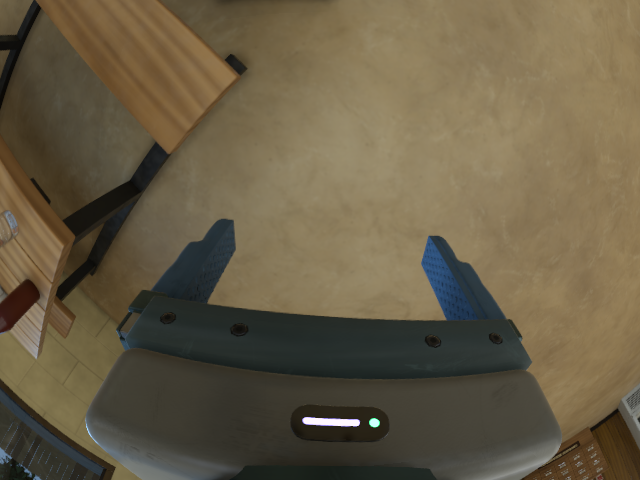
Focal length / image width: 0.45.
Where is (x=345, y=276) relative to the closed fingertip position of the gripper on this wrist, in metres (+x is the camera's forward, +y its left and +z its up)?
(1.140, -0.109, -0.164)

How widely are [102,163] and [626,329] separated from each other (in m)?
4.21

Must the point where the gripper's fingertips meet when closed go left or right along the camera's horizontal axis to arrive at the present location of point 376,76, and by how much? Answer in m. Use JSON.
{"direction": "right", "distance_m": 0.195}

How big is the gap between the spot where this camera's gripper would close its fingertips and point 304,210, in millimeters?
1007

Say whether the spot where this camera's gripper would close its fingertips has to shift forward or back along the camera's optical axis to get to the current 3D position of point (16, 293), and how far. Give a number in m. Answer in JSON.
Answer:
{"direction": "forward", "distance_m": 0.222}

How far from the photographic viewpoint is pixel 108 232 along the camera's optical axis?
1194 mm

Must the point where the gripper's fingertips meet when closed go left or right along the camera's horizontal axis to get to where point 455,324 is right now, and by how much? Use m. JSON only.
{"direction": "right", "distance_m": 0.033}

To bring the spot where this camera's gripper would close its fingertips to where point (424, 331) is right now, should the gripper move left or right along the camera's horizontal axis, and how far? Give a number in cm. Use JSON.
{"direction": "right", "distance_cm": 2.2}

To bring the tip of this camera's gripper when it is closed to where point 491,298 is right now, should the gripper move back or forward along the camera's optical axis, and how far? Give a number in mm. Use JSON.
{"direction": "back", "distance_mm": 57}

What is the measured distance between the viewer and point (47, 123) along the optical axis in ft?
3.12

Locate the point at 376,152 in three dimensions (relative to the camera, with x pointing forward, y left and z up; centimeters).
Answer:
(104.1, -21.2, 32.8)

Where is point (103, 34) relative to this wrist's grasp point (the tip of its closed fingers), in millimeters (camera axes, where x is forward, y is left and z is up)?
(287, 549, 517)

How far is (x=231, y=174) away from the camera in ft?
3.60

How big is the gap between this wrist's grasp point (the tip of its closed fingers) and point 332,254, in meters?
1.09

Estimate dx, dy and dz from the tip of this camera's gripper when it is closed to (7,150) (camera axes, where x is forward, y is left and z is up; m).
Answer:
(0.160, 0.650, 0.186)

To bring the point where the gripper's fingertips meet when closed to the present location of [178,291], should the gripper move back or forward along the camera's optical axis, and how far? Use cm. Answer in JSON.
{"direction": "back", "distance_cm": 6.5}

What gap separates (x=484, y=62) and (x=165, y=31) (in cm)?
106.8

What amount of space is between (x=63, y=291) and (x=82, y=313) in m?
0.46

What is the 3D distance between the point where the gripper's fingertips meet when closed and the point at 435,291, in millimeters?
64

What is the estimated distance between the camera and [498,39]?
2.582ft
